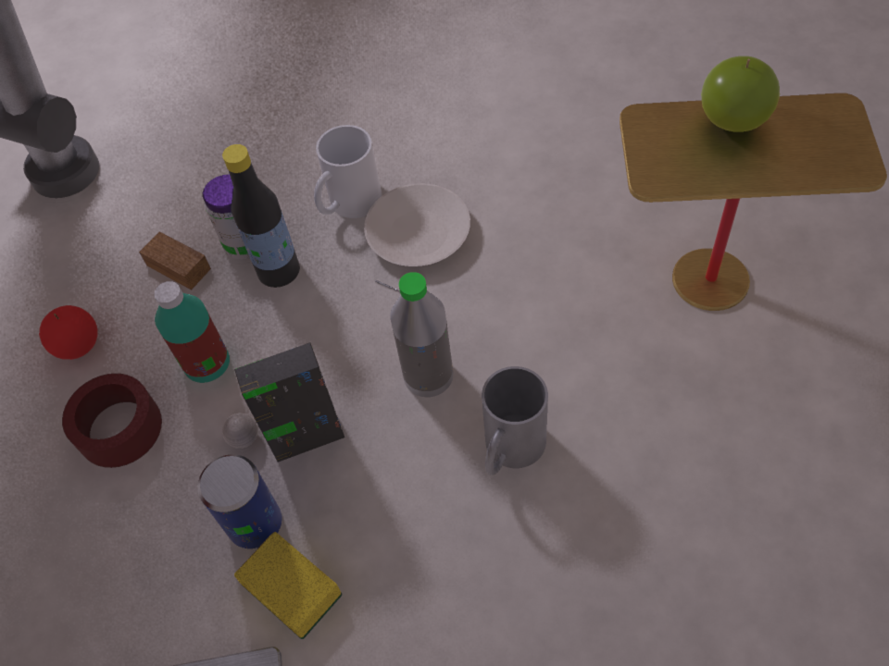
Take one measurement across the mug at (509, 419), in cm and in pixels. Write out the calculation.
True span ≈ 7.0 cm
Opposite edges: (484, 421), (546, 418)
Span in pixels = √((546 − 484)² + (421 − 418)²) = 62 px
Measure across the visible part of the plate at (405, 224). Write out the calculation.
True span ≈ 14.6 cm
Opposite edges: (365, 224), (469, 224)
Span in pixels = 469 − 365 = 104 px
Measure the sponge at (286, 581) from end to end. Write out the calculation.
True span ≈ 10.5 cm
Opposite edges: (254, 552), (323, 615)
Span in pixels = √((323 − 254)² + (615 − 552)²) = 93 px
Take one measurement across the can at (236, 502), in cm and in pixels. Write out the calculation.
True span ≈ 6.3 cm
Opposite edges: (215, 519), (264, 482)
Span in pixels = √((264 − 215)² + (519 − 482)²) = 61 px
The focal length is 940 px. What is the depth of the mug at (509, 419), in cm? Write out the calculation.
Distance = focal length × true span ÷ span in pixels = 940 × 7.0 ÷ 62 = 106.1 cm
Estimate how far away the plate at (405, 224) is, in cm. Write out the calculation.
Distance = focal length × true span ÷ span in pixels = 940 × 14.6 ÷ 104 = 132.0 cm
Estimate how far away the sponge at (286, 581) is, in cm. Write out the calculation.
Distance = focal length × true span ÷ span in pixels = 940 × 10.5 ÷ 93 = 106.1 cm
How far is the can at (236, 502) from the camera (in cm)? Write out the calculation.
Distance = focal length × true span ÷ span in pixels = 940 × 6.3 ÷ 61 = 97.1 cm
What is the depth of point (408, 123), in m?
1.433
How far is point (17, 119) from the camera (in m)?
1.293
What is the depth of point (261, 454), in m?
1.147
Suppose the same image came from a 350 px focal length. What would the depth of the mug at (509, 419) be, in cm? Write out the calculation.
Distance = focal length × true span ÷ span in pixels = 350 × 7.0 ÷ 62 = 39.5 cm
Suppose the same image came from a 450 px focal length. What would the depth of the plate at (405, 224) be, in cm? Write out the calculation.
Distance = focal length × true span ÷ span in pixels = 450 × 14.6 ÷ 104 = 63.2 cm
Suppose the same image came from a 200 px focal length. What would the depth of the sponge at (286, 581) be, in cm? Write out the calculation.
Distance = focal length × true span ÷ span in pixels = 200 × 10.5 ÷ 93 = 22.6 cm
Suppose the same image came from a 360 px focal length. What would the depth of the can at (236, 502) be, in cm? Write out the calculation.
Distance = focal length × true span ÷ span in pixels = 360 × 6.3 ÷ 61 = 37.2 cm
